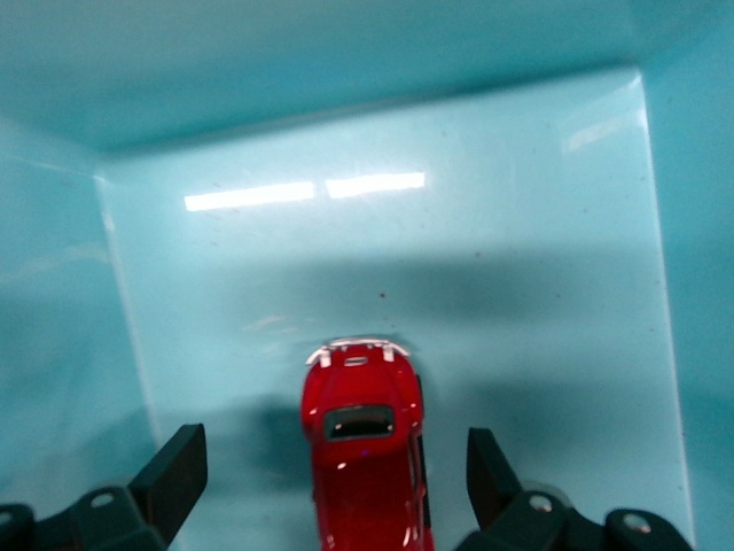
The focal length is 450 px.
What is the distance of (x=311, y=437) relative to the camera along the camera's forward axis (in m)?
0.152

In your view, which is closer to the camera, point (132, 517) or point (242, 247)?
point (132, 517)

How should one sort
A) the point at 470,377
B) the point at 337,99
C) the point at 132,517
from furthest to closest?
the point at 470,377 > the point at 337,99 > the point at 132,517

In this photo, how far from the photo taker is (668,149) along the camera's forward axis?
163 mm

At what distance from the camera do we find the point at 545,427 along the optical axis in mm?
183

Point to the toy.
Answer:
(365, 441)

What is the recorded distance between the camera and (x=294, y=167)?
17.4 cm

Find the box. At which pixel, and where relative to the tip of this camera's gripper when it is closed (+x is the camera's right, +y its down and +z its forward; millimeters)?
(231, 288), offset (-45, -55, 15)

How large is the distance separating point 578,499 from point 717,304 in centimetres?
9.6

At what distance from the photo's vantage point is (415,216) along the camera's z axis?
17.5 cm

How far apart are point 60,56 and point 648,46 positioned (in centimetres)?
17.8

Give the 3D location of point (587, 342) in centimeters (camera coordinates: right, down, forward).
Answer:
(8.8, 2.6, 17.9)

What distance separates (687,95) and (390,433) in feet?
0.501

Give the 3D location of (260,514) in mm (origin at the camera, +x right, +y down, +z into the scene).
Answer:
(-46, 101, 187)

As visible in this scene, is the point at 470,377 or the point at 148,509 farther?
the point at 470,377

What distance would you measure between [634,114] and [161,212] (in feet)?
0.622

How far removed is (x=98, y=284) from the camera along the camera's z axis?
169mm

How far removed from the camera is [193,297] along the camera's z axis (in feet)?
0.590

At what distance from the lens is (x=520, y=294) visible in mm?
178
